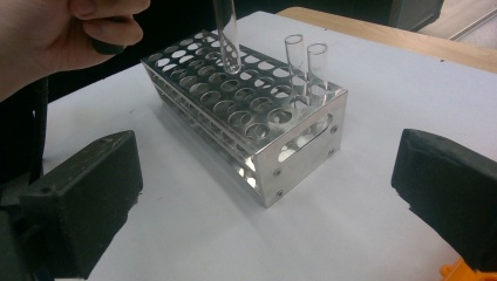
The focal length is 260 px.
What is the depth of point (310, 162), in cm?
23.6
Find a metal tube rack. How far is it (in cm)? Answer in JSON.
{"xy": [293, 158], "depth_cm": 21.4}
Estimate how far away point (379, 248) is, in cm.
19.0
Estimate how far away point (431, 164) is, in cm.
6.9
